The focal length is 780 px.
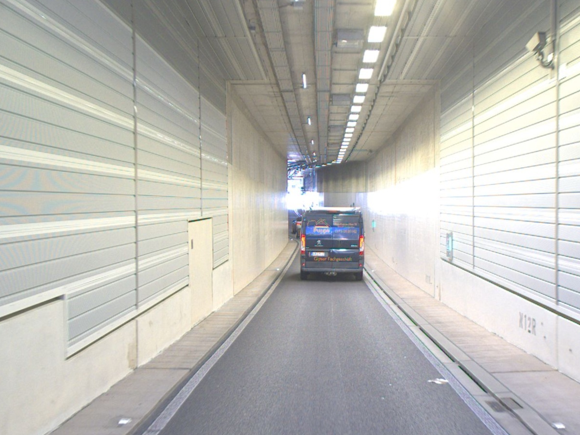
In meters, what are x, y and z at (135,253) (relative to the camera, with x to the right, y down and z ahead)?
(-1.72, 0.39, 8.81)

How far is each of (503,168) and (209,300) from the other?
601 centimetres

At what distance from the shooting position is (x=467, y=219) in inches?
575

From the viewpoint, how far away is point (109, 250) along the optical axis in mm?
7797

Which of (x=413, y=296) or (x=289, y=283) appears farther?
(x=289, y=283)

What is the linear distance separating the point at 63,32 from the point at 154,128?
3.50 meters

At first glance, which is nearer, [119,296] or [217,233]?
[119,296]

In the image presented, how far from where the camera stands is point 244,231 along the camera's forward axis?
70.1 feet

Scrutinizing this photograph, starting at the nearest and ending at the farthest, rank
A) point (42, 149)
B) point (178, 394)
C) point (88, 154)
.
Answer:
point (42, 149)
point (88, 154)
point (178, 394)

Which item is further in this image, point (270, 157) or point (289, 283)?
point (270, 157)

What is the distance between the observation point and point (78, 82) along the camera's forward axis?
691cm

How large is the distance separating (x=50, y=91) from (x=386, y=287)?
55.7 ft

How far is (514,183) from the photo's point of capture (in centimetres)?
1093

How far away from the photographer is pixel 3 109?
5.25 metres

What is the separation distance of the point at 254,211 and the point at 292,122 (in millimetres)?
2950

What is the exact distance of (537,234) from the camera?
9.74 m

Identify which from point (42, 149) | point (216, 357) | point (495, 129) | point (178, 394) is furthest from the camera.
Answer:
point (495, 129)

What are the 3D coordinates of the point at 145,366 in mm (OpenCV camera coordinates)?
(-1686, 1660, 9192)

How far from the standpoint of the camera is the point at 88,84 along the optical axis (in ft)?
23.4

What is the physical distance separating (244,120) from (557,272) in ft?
45.3

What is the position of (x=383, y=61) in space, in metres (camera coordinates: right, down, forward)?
(1.92, -3.06, 16.06)

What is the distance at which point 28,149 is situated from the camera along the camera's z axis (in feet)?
18.7

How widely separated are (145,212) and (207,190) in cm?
519
